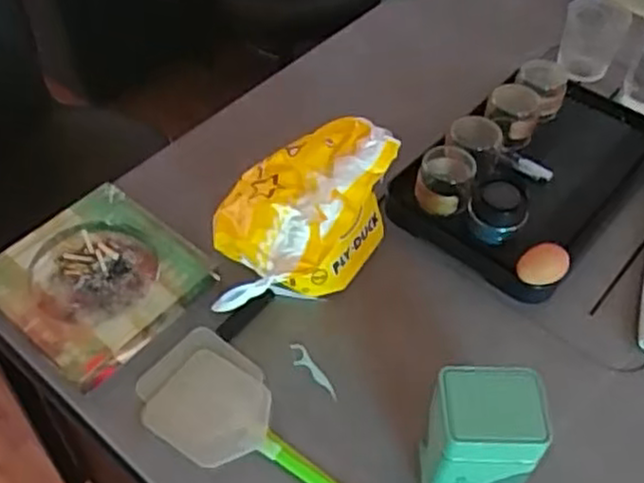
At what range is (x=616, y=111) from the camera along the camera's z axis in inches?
43.41

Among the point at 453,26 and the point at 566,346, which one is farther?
the point at 453,26

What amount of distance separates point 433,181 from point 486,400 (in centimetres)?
36.5

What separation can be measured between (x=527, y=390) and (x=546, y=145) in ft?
1.631

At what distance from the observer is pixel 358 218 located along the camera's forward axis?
83.8cm

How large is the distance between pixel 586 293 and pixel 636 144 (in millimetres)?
277

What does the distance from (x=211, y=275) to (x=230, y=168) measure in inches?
9.51

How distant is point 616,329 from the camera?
2.814 ft

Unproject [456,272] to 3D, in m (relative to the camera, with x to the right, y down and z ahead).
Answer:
(0.164, 0.038, 0.913)

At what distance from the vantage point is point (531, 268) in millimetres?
853

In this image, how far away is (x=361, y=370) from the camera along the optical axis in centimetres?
83.0

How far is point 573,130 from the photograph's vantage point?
106.9 centimetres

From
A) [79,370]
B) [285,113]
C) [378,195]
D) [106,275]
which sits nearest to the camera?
[79,370]

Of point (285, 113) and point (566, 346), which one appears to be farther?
point (285, 113)

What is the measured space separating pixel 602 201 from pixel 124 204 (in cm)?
61.3

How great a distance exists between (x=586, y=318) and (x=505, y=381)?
0.886ft

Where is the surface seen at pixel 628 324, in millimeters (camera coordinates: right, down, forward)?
(348, 94, 862)

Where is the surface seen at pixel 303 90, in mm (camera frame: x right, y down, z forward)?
(-26, -219, 1074)

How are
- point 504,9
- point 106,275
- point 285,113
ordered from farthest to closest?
point 504,9, point 285,113, point 106,275

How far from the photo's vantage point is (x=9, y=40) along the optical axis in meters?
1.375

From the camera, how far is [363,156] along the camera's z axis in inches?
32.74

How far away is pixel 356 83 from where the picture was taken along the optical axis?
1060mm

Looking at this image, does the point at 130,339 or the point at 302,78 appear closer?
the point at 130,339
